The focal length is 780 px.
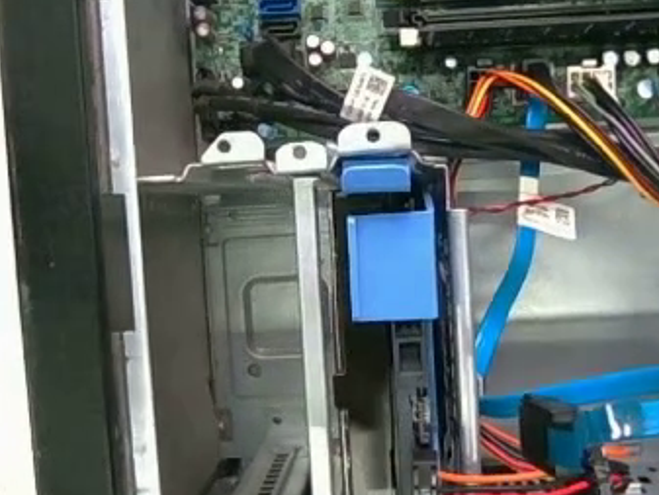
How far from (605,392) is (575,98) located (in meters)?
0.12

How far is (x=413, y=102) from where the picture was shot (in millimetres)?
256

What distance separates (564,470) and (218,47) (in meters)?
0.22

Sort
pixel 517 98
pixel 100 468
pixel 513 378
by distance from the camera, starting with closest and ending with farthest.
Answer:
pixel 100 468, pixel 517 98, pixel 513 378

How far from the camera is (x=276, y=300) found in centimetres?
34.6

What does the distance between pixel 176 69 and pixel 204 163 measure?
0.410ft

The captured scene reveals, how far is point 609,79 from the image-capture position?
29.5 centimetres

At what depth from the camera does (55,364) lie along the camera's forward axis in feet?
0.59

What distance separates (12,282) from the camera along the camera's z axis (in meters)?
0.18

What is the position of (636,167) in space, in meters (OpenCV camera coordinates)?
(0.107, -0.028, 0.265)

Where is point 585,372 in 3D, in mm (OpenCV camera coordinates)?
(115, 56, 341)

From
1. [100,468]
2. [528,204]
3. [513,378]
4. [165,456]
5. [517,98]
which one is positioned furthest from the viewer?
[513,378]

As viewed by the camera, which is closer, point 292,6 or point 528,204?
point 528,204

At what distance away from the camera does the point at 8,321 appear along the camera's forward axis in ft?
0.60

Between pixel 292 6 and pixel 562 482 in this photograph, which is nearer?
pixel 562 482

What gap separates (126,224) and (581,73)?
194mm

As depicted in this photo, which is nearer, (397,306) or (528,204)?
(397,306)

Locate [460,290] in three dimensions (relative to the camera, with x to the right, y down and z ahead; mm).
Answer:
(34, 11, 197)

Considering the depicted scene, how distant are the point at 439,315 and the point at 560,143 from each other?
11.0cm

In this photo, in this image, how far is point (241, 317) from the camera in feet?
1.14

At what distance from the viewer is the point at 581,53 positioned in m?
0.31

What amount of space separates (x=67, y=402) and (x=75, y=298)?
0.078 ft

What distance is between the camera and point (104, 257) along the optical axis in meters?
0.18
